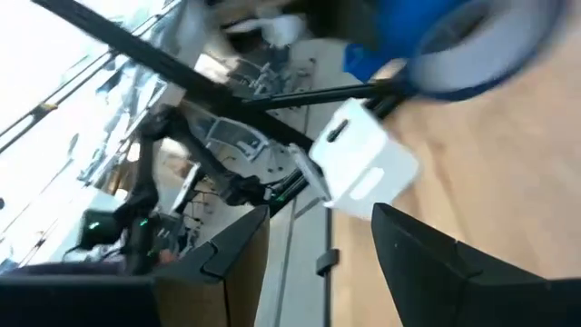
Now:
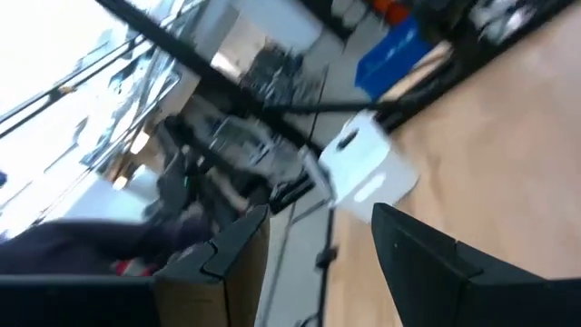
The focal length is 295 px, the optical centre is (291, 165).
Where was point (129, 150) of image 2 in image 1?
[125, 161]
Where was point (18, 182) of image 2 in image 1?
[16, 206]
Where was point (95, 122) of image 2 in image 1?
[87, 136]
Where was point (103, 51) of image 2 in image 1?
[84, 63]
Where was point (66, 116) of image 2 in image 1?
[55, 134]
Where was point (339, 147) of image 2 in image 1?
[329, 140]
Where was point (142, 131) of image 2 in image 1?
[137, 141]
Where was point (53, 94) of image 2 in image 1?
[37, 112]
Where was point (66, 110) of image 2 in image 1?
[54, 127]
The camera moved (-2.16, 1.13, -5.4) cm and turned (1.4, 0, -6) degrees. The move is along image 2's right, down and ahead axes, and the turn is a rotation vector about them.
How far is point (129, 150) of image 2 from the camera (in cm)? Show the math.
Match in image 1: (125, 161)
Lens distortion: small
With the camera's turn undone = (125, 161) rotated by (-1.4, 0, 6) degrees = (126, 151)
Disparity in x = 126 - 129 = -3 px, too small to triangulate
Depth by eye: about 431.8 cm
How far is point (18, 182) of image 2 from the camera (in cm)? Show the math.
Match in image 1: (16, 206)
Lens distortion: small
With the camera's turn undone = (16, 206) rotated by (-1.4, 0, 6) degrees = (12, 184)
Disparity in x = 12 - 18 = -6 px, too small to triangulate
Depth by eye: about 359.9 cm
